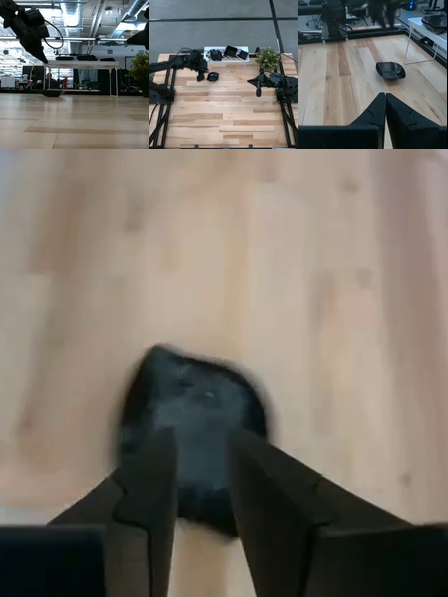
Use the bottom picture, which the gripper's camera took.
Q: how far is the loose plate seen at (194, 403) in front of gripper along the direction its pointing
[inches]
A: approximately 4.5 in
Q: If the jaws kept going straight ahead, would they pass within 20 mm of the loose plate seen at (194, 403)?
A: no
